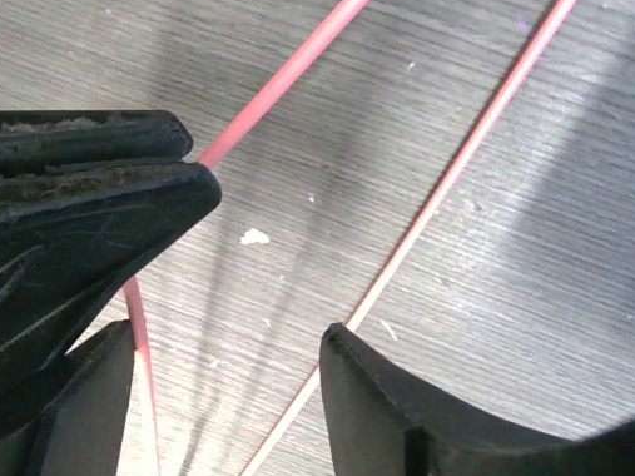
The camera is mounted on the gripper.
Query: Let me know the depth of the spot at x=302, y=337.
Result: 22.4 cm
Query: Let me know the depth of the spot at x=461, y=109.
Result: 19.0 cm
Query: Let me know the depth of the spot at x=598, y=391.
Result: 22.1 cm
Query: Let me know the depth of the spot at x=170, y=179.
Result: 9.5 cm
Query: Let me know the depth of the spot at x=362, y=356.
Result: 11.5 cm
